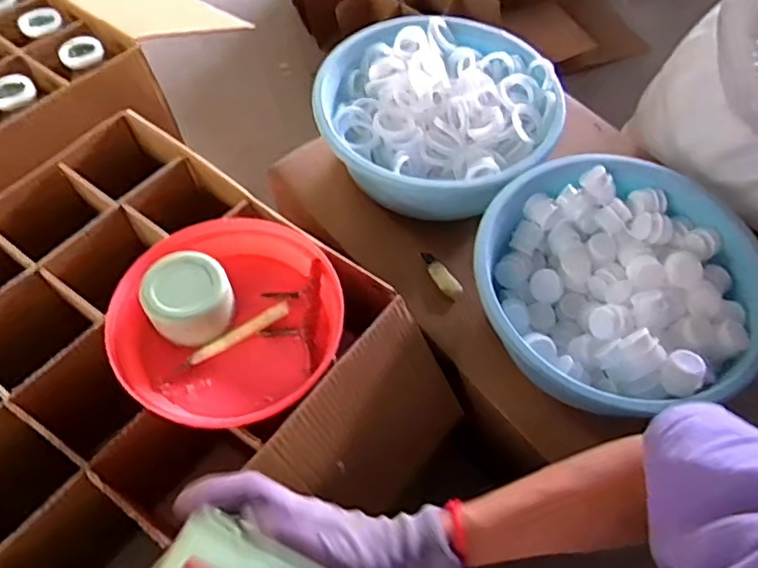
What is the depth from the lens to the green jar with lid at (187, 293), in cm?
64.1
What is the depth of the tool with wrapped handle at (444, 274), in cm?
93.0
